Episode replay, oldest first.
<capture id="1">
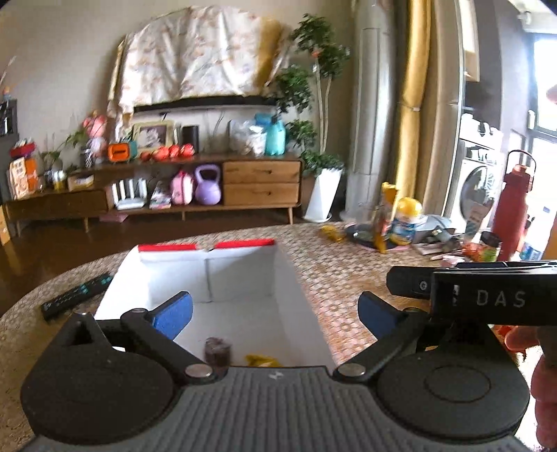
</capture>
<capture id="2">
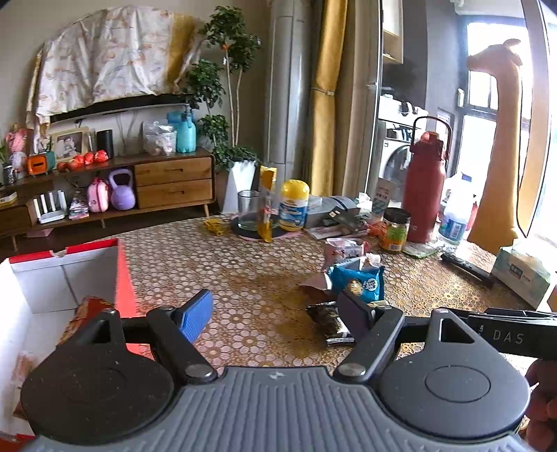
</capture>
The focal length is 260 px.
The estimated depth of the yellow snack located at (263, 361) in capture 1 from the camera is 0.26 meters.
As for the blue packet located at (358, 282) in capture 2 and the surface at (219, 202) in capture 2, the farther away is the surface at (219, 202) in capture 2.
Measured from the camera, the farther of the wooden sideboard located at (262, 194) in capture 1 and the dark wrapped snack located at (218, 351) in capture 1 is the wooden sideboard.
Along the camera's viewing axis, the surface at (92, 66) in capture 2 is 1.11 meters out.
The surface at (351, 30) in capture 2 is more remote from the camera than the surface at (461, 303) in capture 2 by 0.85 meters.
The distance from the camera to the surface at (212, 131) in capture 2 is 1.59 meters.
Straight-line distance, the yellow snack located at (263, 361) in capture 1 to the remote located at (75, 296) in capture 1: 0.34 meters.
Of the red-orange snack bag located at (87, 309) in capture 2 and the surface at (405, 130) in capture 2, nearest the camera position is the red-orange snack bag located at (87, 309) in capture 2.
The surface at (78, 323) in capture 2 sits 0.21 meters from the camera.
